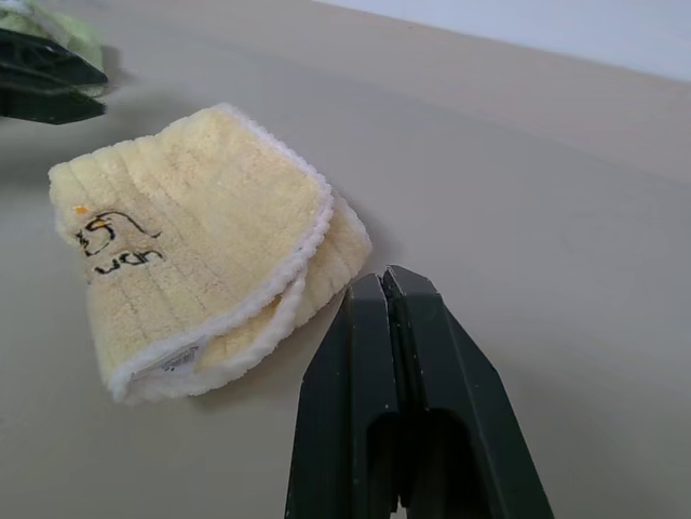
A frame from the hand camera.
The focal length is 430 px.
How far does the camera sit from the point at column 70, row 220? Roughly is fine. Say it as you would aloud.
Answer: two hundred one millimetres
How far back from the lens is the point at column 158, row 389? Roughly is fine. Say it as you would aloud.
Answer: one hundred fifty-two millimetres
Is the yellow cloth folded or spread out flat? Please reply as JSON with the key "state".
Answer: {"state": "folded"}
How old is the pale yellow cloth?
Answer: Can't tell from the photo.
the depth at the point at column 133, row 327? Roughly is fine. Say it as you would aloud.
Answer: one hundred fifty-eight millimetres
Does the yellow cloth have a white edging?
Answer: Yes, it has a white trim along its edge.
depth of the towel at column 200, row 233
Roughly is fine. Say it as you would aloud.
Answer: two hundred millimetres
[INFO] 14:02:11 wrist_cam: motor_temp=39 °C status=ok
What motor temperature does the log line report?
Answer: 39 °C
